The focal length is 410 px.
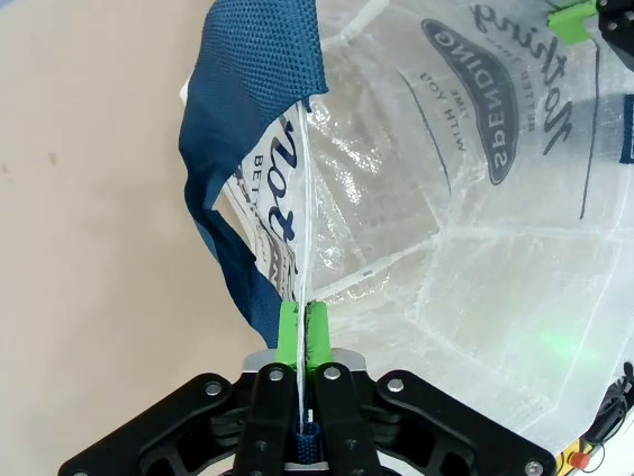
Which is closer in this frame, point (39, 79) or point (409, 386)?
point (409, 386)

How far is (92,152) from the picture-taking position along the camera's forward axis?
34.0 centimetres

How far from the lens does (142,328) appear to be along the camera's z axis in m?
0.37

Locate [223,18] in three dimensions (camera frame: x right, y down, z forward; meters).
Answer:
(-0.032, -0.075, 0.123)

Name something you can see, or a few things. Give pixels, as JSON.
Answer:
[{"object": "navy strap", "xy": [217, 137]}]

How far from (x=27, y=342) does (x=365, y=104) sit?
428mm

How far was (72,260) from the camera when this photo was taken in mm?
345

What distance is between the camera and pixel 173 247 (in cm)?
36.9

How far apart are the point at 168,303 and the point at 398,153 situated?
0.898ft

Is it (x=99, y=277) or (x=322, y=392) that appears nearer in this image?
(x=322, y=392)

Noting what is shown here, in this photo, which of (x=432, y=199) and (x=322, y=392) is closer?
(x=322, y=392)

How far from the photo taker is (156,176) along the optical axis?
35.8cm

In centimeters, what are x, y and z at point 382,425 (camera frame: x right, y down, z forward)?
(1.8, 5.2, 10.4)

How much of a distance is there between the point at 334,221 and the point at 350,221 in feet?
0.05

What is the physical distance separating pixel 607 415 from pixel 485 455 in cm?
100.6

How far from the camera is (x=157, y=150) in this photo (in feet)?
1.17

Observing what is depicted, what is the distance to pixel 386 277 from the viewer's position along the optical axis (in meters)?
0.42

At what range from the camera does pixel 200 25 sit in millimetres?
349
